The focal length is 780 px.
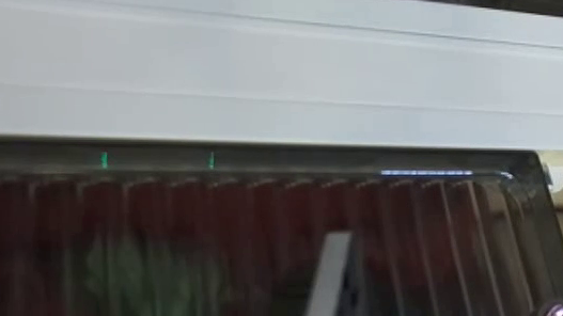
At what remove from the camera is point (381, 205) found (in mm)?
254

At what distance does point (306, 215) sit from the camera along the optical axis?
0.245 metres

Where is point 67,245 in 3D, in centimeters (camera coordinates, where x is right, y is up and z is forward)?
(-5.5, -2.3, 22.1)

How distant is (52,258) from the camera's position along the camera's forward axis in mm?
219

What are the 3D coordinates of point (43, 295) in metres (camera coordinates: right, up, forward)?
(-0.059, -0.035, 0.214)

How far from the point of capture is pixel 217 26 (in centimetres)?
26.0

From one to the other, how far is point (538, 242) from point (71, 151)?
5.99 inches

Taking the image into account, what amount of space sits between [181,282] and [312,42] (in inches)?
3.67

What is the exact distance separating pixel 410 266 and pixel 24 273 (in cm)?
11.0

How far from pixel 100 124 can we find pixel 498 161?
132mm

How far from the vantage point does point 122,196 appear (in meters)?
0.231

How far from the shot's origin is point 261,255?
0.235 m

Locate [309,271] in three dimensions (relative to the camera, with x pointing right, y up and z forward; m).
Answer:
(0.009, -0.034, 0.237)

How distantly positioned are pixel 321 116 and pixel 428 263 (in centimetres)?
5.9

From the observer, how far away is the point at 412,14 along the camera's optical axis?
0.284 m

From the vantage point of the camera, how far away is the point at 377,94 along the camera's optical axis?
26.6 cm

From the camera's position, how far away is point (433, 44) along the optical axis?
28.2cm
